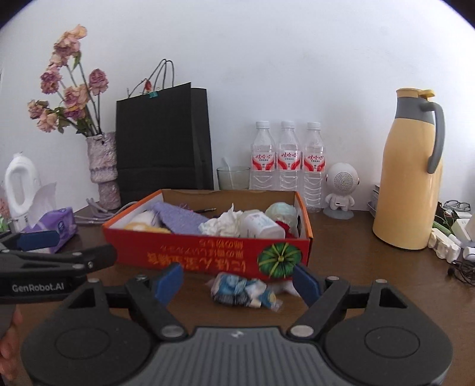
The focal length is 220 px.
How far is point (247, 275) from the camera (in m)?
0.300
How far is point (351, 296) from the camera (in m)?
0.082
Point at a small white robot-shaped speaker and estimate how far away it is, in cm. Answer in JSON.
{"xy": [342, 176], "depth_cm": 47.2}
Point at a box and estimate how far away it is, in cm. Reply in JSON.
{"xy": [198, 254], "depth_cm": 29.8}
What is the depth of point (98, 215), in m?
0.556
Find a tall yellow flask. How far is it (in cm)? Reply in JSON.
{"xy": [411, 173], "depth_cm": 30.0}
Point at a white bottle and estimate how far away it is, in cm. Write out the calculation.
Location: (263, 148)
Edge pixels: (251, 155), (275, 155)
Size in the image = 275 - 251 = 24 px
True size ~ 5.6 cm
Depth = focal length * true size / size in the image = 220 * 5.6 / 24 = 51.3 cm
